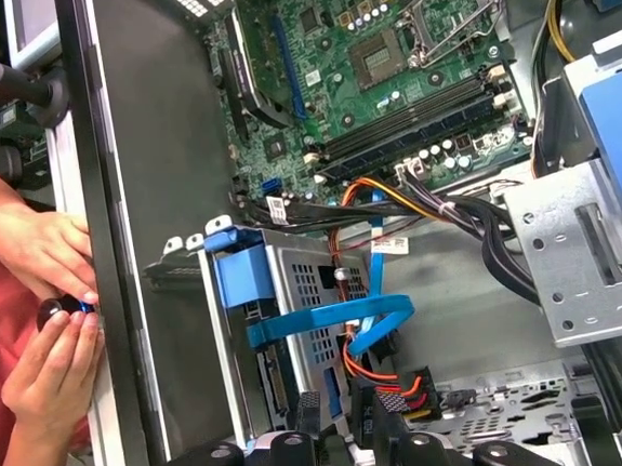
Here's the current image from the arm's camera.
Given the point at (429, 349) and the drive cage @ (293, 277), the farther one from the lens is the point at (429, 349).
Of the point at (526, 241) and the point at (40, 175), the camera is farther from the point at (40, 175).
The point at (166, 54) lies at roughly 373 mm from the camera.
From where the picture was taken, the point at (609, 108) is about 142 mm away.
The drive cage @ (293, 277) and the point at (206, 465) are 145 mm apart.
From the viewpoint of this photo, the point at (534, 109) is 298 mm away.
